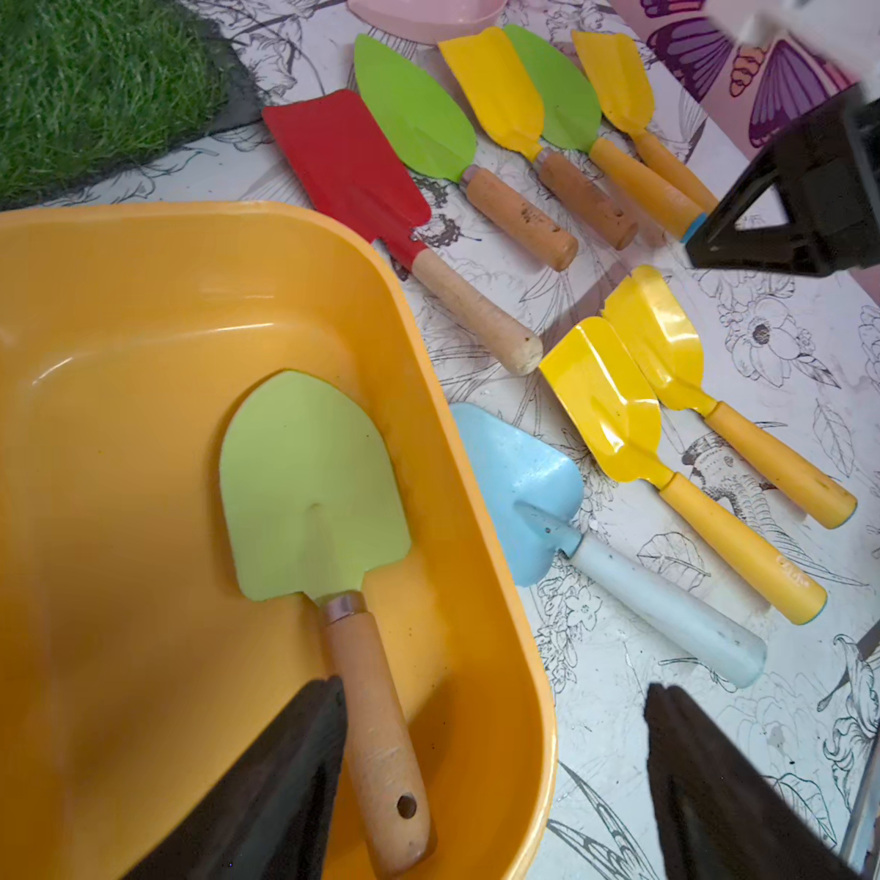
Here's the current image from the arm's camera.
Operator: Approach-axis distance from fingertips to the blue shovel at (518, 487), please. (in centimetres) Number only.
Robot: 15.7
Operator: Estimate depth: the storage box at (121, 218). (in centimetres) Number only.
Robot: 17.6
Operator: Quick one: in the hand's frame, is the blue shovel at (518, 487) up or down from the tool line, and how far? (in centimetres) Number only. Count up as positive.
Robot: -5.4
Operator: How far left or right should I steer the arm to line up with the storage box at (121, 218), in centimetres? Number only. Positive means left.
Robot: 13.4
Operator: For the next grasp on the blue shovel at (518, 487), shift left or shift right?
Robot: right
